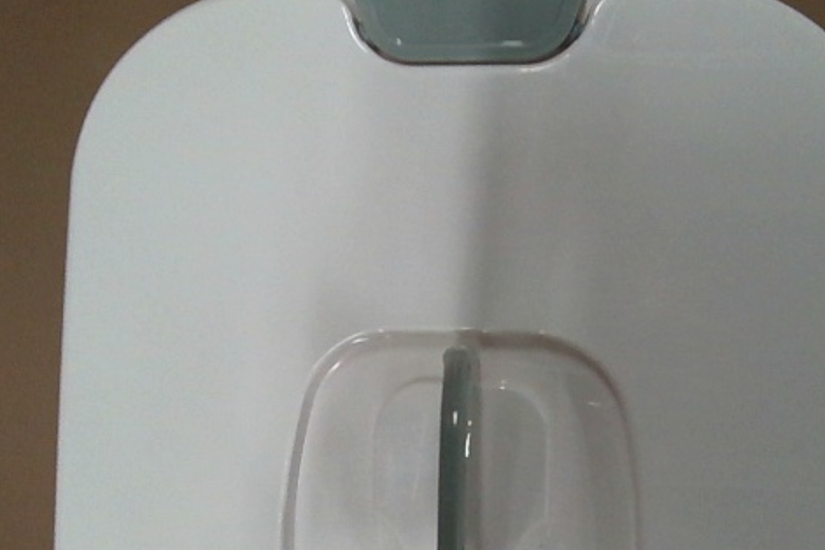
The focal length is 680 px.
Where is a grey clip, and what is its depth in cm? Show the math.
Pixel: (438, 7)
Endpoints: (358, 10), (584, 6)
Span in pixels = √((584 - 358)² + (10 - 6)²) = 226 px
True span ≈ 5.9 cm
Distance = focal length × true span / span in pixels = 680 × 5.9 / 226 = 17.8 cm
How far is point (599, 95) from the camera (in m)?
0.188
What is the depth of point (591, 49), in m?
0.187
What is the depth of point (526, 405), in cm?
19.3
